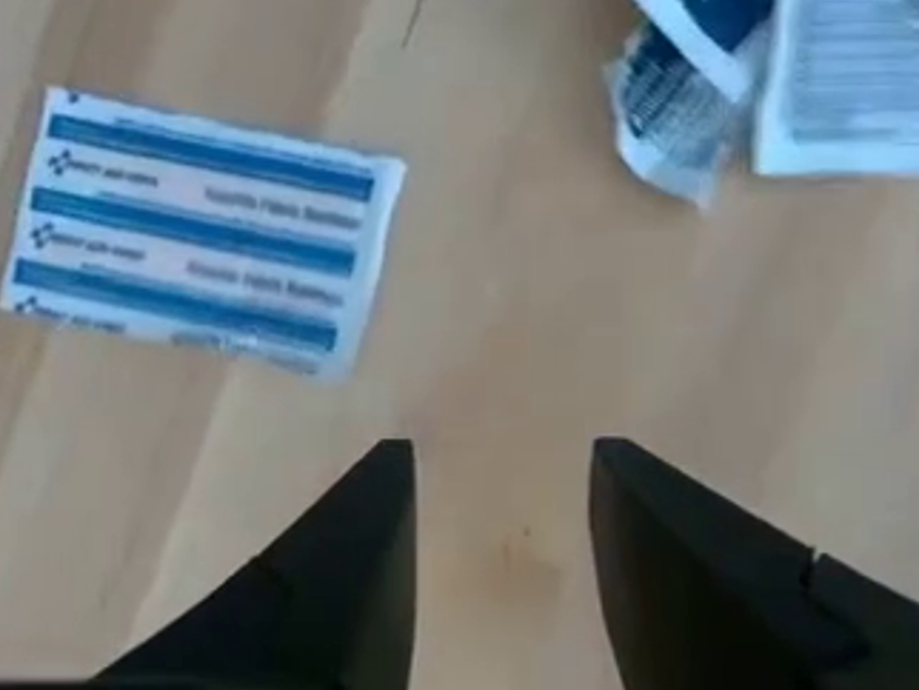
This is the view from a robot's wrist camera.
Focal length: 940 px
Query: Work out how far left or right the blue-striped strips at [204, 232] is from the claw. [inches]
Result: That's 2.5 in left.
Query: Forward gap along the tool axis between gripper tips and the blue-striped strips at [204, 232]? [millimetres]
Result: 119 mm more.
